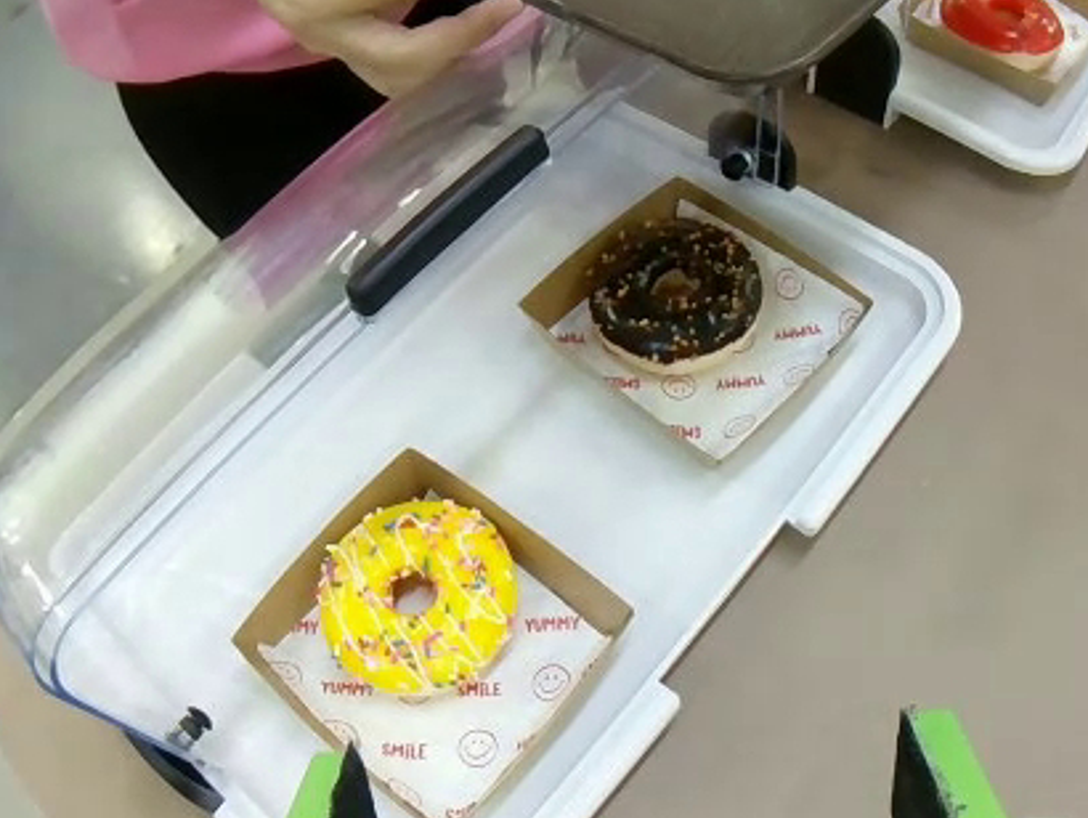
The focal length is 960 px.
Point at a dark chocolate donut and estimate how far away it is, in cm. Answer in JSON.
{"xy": [675, 285], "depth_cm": 50.5}
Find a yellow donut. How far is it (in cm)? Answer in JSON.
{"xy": [439, 543], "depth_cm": 43.5}
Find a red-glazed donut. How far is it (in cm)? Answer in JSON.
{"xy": [999, 17], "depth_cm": 59.3}
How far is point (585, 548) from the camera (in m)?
0.465
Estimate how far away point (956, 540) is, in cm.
46.1
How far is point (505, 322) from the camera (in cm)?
53.3
